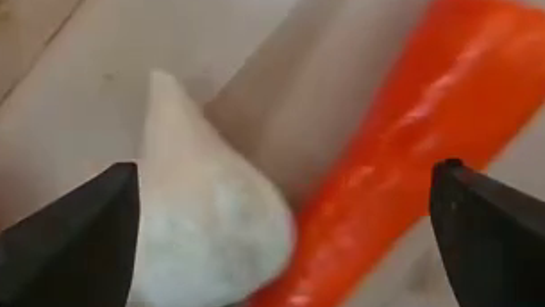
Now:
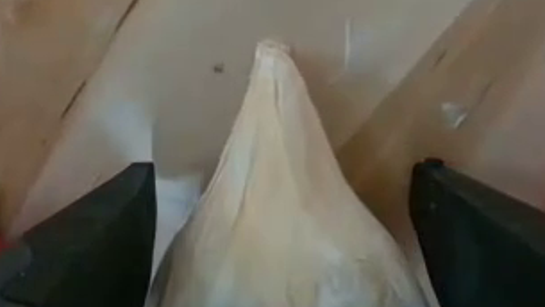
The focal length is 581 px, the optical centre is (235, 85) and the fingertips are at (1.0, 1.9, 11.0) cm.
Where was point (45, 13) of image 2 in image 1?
out of view
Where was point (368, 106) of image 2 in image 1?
[210, 97]
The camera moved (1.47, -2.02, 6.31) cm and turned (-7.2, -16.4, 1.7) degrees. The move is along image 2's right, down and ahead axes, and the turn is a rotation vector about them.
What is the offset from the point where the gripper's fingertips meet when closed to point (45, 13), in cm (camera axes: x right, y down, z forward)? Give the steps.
In image 1: out of view, so can't triangulate
Depth by eye: about 10.6 cm
Right of the camera = (x - centre x) * depth / focal length = (45 - 235) * 10.6 / 581 = -3.5 cm
Down from the camera = (y - centre y) * depth / focal length = (13 - 85) * 10.6 / 581 = -1.3 cm
From the fingertips = (right, down, depth) - fingertips = (-3.5, -1.3, 10.6) - (1.0, 1.9, 11.0) = (-4.5, -3.2, -0.4) cm
Is that point where the fingertips would close? no
